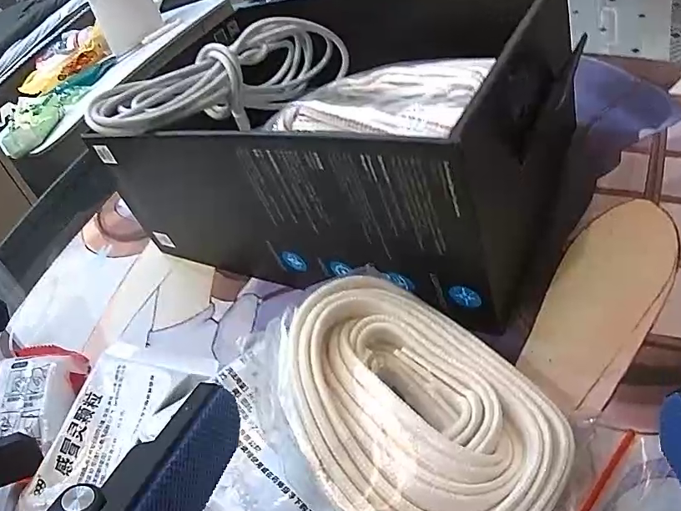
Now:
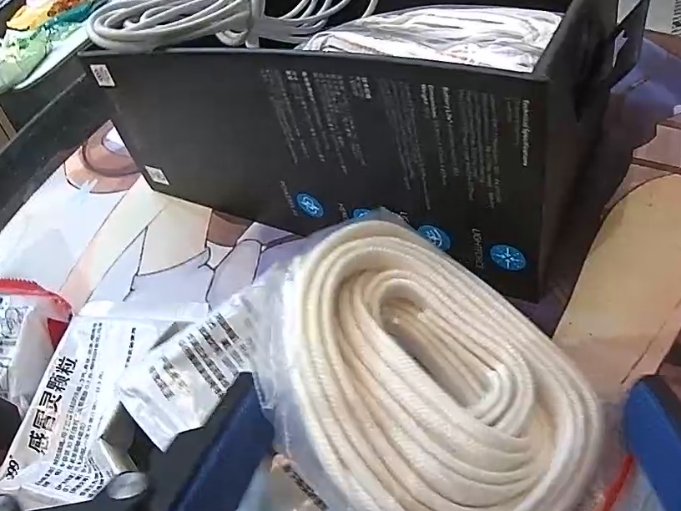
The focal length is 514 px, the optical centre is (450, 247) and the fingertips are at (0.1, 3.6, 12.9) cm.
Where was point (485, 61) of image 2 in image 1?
[429, 120]
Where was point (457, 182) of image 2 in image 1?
[407, 234]
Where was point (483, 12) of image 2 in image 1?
[442, 66]
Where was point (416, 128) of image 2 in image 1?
[364, 191]
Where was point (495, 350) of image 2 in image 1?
[464, 379]
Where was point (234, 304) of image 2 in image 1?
[243, 358]
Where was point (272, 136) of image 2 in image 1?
[253, 203]
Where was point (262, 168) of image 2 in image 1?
[251, 230]
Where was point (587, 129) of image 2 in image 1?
[538, 168]
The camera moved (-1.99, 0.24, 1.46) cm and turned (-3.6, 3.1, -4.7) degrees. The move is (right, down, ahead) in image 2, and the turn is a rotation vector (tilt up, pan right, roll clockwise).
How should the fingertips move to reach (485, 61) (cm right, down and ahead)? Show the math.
In image 1: (429, 120)
Lens distortion: small
Without the rotation = (429, 120) rotated by (3.6, -3.1, 4.7) degrees = (413, 82)
Shift in x = 413 - 485 = -72 px
Pixels from centre = 413 - 450 = -37 px
Depth = (focal length * move right - pixels from centre * move ahead) / shift = (514 * (-1.99) - (-37) * 1.46) / (-72) = (-1022.86 - (-54.02)) / (-72) = -968.84 / (-72) = 13.5 cm
Right of the camera ~ 0.9 cm
Down from the camera ~ -5.1 cm
Offset = (right, down, depth) - fingertips = (0.9, -5.1, 13.5) - (0.1, 3.6, 12.9) = (0.8, -8.7, 0.6) cm
Between the fingers? no
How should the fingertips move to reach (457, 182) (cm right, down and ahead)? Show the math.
In image 1: (407, 234)
Lens distortion: small
Without the rotation = (407, 234) rotated by (3.6, -3.1, 4.7) degrees = (381, 197)
Shift in x = 381 - 457 = -76 px
Pixels from centre = 381 - 450 = -69 px
Depth = (focal length * move right - pixels from centre * move ahead) / shift = (514 * (-1.99) - (-69) * 1.46) / (-76) = (-1022.86 - (-100.74)) / (-76) = -922.12 / (-76) = 12.1 cm
Right of the camera = (x - centre x) * depth / focal length = (457 - 450) * 12.1 / 514 = 0.2 cm
Down from the camera = (y - centre y) * depth / focal length = (182 - 247) * 12.1 / 514 = -1.5 cm
Offset = (right, down, depth) - fingertips = (0.2, -1.5, 12.1) - (0.1, 3.6, 12.9) = (0.1, -5.1, -0.8) cm
Between the fingers? no
